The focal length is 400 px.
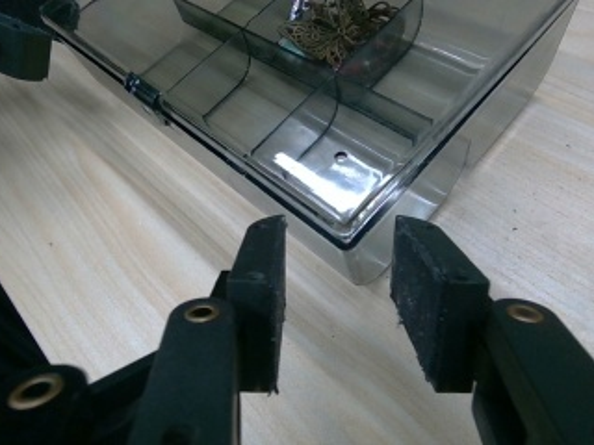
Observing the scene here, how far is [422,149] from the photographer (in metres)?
0.114

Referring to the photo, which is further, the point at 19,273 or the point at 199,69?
the point at 199,69

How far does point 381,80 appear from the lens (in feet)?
0.617

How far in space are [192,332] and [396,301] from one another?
52 millimetres

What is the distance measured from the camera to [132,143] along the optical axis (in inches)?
8.28

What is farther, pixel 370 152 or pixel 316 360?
pixel 370 152

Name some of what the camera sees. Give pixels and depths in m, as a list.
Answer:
- latch (143, 89): 0.145 m
- trinket (335, 30): 0.193 m

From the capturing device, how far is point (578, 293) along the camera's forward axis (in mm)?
129

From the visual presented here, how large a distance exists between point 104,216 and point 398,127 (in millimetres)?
141

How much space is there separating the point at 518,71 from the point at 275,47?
102 millimetres

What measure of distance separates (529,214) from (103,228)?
18.1 cm

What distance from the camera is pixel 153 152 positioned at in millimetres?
204

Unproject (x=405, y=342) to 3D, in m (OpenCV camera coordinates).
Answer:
(0.037, 0.040, 0.135)

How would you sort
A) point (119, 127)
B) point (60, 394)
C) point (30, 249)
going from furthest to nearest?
point (119, 127) → point (30, 249) → point (60, 394)

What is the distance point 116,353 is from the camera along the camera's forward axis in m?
0.158

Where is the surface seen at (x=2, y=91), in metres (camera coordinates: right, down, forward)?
(-0.188, -0.084, 0.261)

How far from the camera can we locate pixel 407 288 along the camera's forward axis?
0.291 ft

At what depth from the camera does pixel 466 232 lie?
0.148 metres
